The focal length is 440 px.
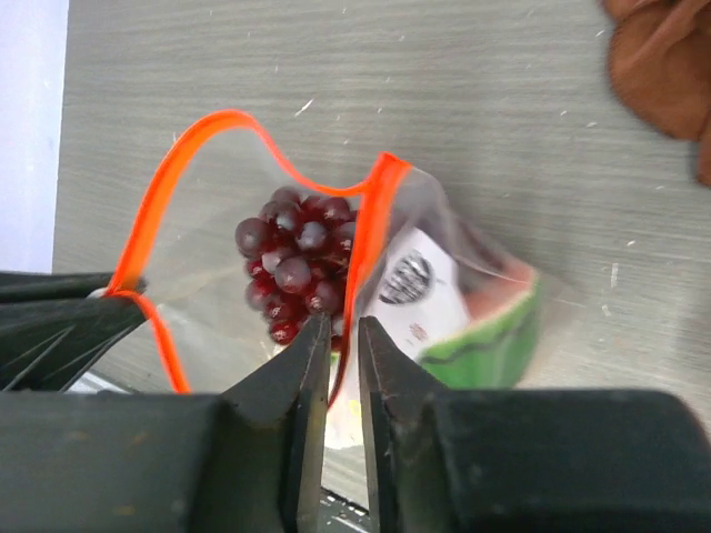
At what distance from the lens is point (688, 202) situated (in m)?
0.291

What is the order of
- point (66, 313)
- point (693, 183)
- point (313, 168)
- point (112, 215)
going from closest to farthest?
point (66, 313) → point (693, 183) → point (313, 168) → point (112, 215)

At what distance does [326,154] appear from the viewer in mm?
422

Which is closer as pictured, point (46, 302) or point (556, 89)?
point (46, 302)

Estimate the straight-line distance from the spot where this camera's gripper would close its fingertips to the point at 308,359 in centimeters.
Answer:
4.8

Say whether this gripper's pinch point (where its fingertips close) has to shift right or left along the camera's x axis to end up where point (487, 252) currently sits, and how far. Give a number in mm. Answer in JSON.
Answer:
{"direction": "right", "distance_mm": 111}

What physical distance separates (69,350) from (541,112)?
0.348m

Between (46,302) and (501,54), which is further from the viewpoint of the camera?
(501,54)

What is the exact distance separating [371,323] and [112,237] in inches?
22.01

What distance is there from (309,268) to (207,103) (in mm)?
346

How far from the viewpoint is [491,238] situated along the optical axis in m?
0.352

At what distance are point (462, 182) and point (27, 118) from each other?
0.639 meters

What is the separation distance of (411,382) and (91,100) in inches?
26.59

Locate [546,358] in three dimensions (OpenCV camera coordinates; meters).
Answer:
(0.153, 0.067, 0.337)

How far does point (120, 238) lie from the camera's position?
22.67 inches

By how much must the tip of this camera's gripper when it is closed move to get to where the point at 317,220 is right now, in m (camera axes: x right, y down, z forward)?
(-0.016, -0.047, 0.097)

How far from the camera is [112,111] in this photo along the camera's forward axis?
571 mm

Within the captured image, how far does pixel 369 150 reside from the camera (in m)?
0.400

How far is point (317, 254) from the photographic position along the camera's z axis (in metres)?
0.240

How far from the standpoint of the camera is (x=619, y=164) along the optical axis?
309 mm

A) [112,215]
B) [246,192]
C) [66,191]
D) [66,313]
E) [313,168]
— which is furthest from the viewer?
[66,191]

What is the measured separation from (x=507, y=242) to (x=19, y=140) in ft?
2.247

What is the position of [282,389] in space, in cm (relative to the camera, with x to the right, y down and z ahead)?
(-1.3, 2.3, 8.4)

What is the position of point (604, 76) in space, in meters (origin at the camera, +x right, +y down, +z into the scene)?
(0.183, -0.140, 0.310)

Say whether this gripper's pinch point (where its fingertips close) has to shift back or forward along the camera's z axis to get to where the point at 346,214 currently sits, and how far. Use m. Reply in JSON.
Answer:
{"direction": "forward", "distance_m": 0.102}

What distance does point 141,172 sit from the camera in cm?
55.0

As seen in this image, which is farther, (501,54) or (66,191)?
(66,191)
